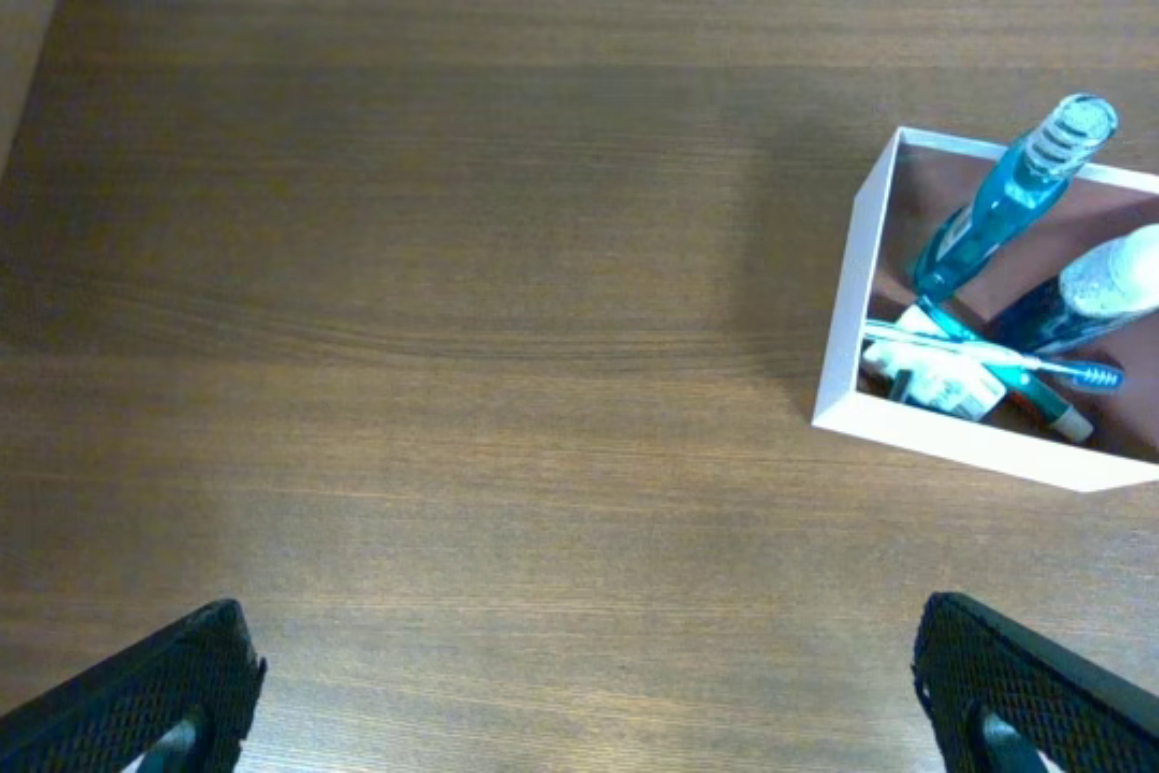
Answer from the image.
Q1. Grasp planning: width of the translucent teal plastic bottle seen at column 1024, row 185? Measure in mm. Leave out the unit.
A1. 36

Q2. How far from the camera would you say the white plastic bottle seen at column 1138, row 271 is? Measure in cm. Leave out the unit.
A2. 39.0

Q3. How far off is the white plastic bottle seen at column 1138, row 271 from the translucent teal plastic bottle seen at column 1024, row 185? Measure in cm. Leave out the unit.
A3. 7.9

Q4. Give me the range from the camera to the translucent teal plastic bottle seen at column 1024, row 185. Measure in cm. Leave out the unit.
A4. 39.7

